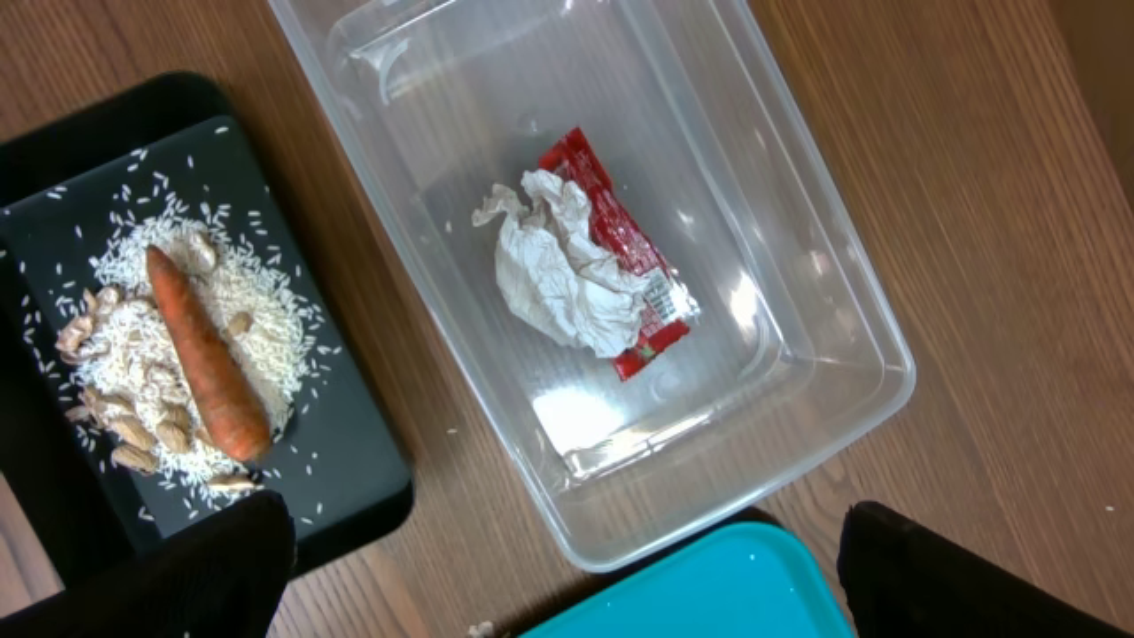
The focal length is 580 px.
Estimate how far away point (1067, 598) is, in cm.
39.4
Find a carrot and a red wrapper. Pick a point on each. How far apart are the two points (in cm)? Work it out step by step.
Carrot: at (231, 406), depth ≈ 31.4 cm
Red wrapper: at (569, 160), depth ≈ 30.3 cm
Gap in the image plane ≈ 22.8 cm
Depth gap = 31.4 - 30.3 = 1.1 cm
Total distance = √(gap in the image plane² + depth gap²) = √(22.8² + 1.1²) = 22.8 cm
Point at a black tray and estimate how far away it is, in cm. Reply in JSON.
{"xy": [167, 117], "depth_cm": 32.0}
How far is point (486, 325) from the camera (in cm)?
35.2
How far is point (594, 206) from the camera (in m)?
0.300
